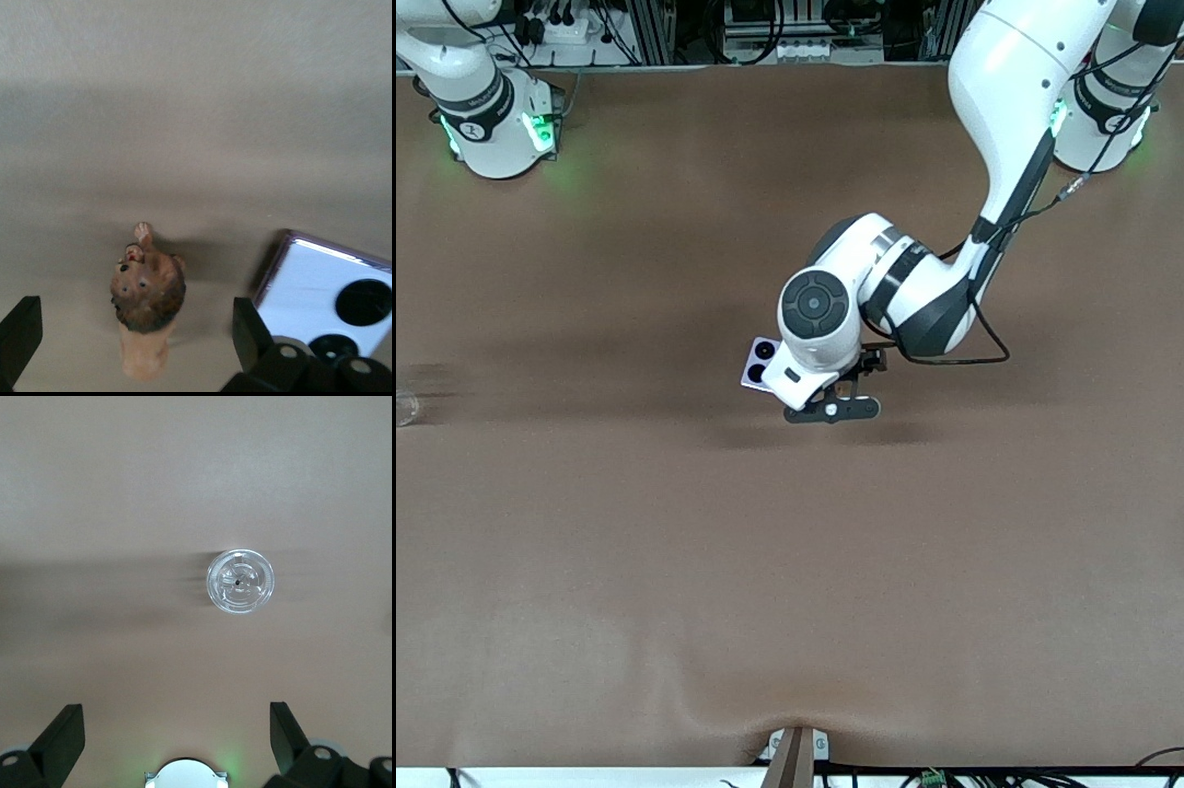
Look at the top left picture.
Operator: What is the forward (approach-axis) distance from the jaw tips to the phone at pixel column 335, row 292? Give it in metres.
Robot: That'd be 0.017 m.
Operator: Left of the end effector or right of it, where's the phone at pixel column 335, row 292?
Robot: Right, as far as I can tell.
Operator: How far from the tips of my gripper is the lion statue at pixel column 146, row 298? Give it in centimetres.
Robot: 3.8 cm, roughly.
